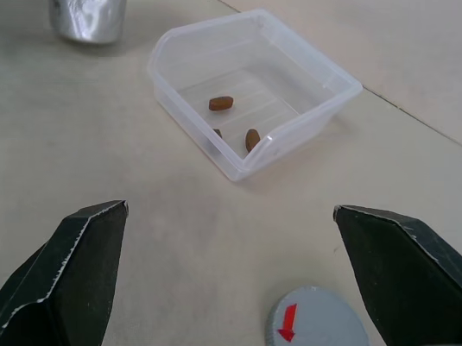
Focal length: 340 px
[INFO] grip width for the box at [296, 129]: 11 cm.
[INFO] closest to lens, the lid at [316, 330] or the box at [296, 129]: The lid.
